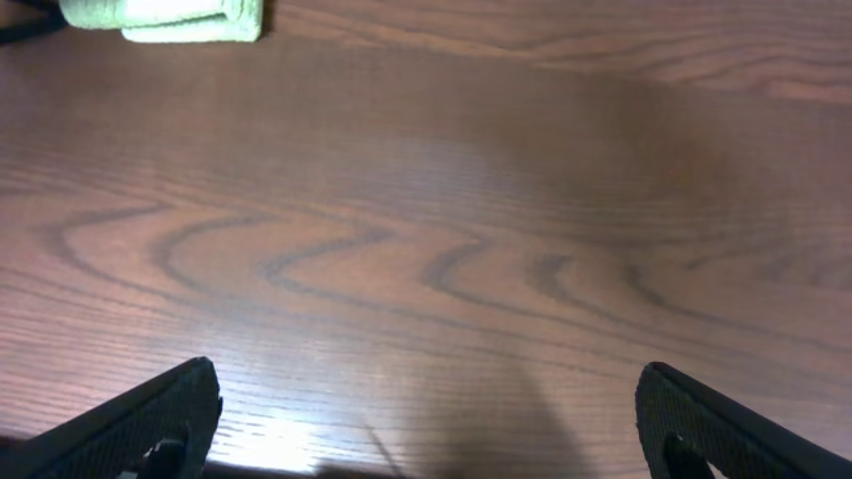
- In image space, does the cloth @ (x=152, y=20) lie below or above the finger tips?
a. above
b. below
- a.
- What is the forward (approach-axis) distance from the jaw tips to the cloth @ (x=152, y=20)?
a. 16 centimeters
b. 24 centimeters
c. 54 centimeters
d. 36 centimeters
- d.
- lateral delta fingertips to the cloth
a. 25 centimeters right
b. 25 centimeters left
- b.
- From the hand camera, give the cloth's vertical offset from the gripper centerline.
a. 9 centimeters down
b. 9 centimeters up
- b.
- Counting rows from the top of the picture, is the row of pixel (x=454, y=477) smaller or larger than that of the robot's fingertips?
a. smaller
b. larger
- b.
